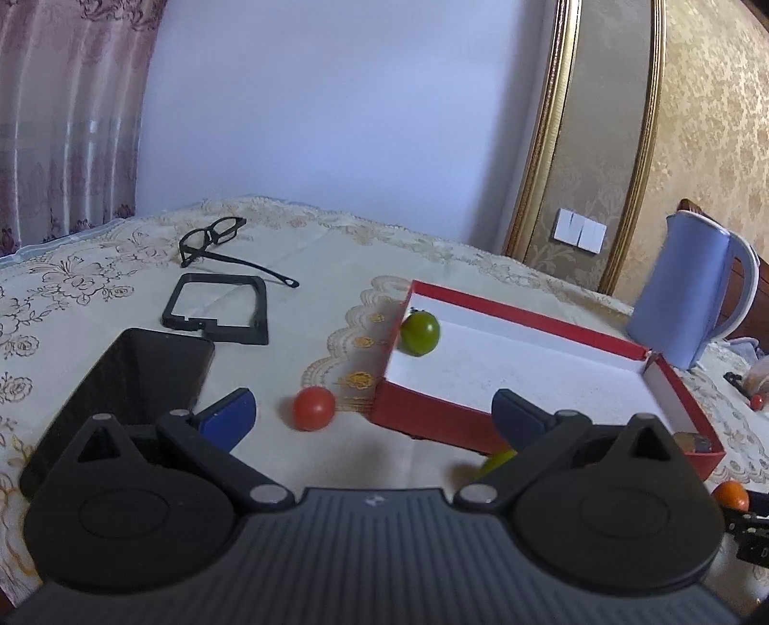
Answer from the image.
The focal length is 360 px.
Operator: In a camera frame with z pointing forward, is the z-offset from the blue kettle to the dark phone negative or positive?
A) positive
B) negative
Robot: B
Operator: A rope from the camera is just long enough to reach the blue kettle. Would it reach the dark phone too?
A) yes
B) no
Robot: A
Operator: Assuming the lens faces south, is the green tomato at (420,331) east or west of the blue kettle?
A) west
B) east
Robot: B
Operator: If you walked around to the far side and faced the camera, would the green tomato at (420,331) be on your right or left relative to the blue kettle?
A) right
B) left
Robot: A
Operator: Looking at this photo directly, which side of the picture is the dark phone on, left or right?
A) left
B) right
Robot: A
Operator: Between the dark phone and the image centre, which has the larger pixel x-coordinate, the object or the centre?
A) the object
B) the centre
Robot: B
